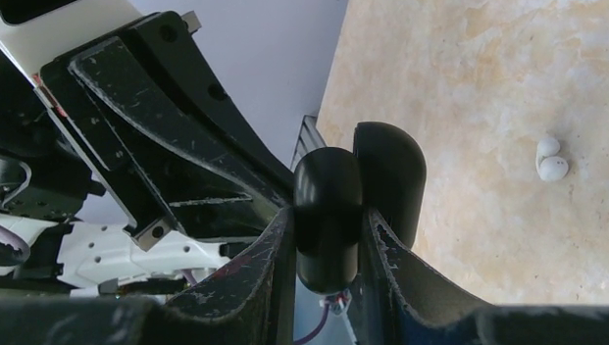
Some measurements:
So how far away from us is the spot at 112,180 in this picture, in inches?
8.0

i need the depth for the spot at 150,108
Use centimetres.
17.9

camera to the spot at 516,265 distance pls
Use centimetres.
28.3

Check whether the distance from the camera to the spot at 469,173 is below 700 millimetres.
Yes

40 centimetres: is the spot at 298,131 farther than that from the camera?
Yes

